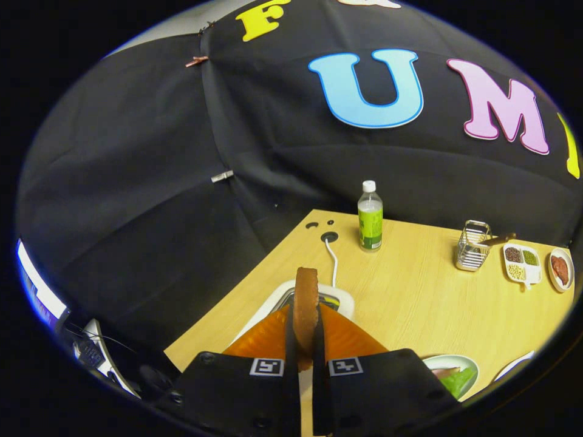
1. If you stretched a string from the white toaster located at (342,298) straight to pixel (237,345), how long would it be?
Roughly 18.0 centimetres.
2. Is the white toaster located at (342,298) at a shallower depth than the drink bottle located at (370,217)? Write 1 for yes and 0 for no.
1
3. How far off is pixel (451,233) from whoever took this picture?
Roughly 46.3 centimetres.
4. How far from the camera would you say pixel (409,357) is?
Roughly 5.4 centimetres.
